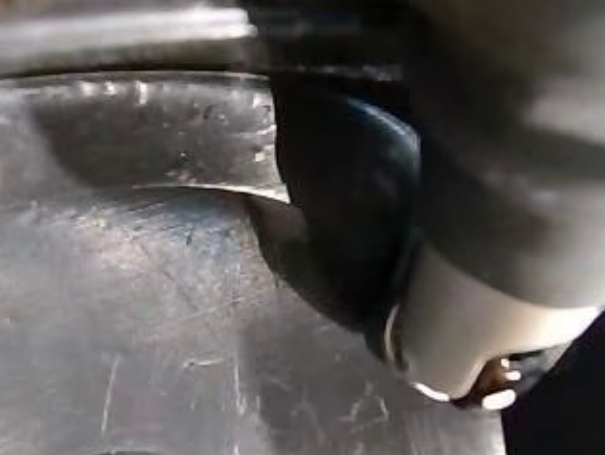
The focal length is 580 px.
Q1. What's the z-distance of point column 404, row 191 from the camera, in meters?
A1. 0.080 m.

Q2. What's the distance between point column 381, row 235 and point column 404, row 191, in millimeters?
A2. 8 mm.

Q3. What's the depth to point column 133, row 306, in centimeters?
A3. 8.9 cm.

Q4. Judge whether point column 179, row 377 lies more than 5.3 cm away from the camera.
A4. Yes.

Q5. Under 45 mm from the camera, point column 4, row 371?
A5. No.

